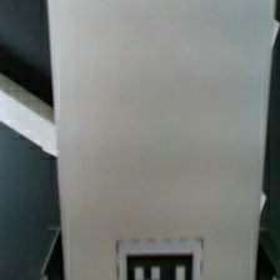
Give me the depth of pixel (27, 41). 241 millimetres.
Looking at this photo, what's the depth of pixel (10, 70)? 246 millimetres.
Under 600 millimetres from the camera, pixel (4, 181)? Yes.
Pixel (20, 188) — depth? 271 millimetres.
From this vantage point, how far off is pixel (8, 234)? 281 millimetres.
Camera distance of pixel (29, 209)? 276 millimetres.
